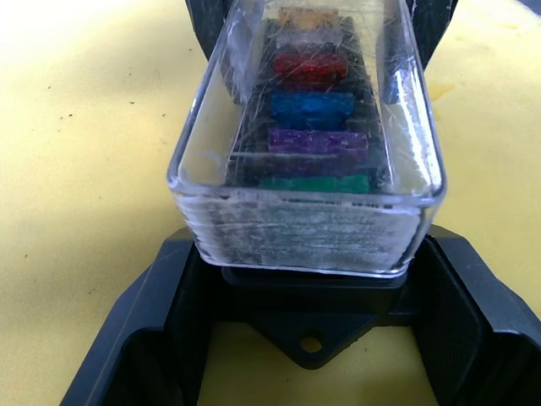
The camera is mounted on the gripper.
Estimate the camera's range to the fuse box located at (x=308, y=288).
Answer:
about 6.6 centimetres
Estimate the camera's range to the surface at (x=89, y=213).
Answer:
about 10.6 centimetres
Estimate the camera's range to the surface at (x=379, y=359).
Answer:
about 8.1 centimetres
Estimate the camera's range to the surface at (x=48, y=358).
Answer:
about 8.0 centimetres
